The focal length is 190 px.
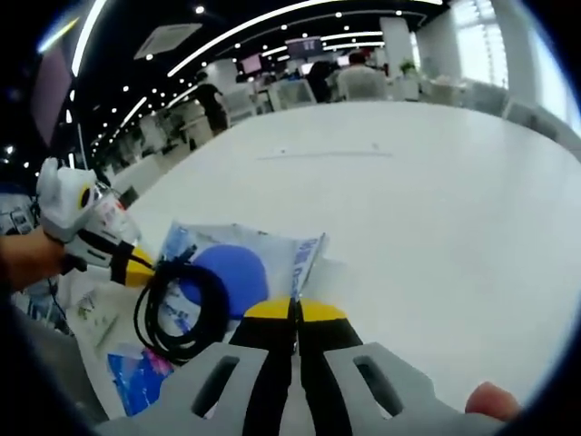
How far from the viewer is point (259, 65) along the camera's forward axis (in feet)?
8.240

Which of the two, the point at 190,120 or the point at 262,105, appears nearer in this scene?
the point at 262,105

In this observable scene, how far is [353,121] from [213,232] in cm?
48.6

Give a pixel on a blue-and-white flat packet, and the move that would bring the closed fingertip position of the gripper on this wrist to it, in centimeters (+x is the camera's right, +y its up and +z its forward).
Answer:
(245, 263), offset (-5.9, 0.7, 5.2)

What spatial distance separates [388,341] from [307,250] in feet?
0.334

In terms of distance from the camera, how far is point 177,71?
325.5cm

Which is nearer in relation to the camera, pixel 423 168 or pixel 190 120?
pixel 423 168

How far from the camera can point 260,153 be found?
444mm

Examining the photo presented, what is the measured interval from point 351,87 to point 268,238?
6.631ft

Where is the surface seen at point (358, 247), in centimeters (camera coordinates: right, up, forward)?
(6.1, -3.1, 17.6)

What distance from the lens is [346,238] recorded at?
188 mm

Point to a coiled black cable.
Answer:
[159, 318]

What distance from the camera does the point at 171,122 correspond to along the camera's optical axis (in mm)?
3896

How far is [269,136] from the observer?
0.557 m

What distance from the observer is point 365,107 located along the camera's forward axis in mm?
637

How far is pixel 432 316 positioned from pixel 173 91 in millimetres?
5790

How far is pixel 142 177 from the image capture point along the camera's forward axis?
148.4 centimetres

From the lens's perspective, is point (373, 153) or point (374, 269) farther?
point (373, 153)

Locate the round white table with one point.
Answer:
(408, 200)

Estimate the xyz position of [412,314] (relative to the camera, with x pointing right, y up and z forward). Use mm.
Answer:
(89, -75, 111)
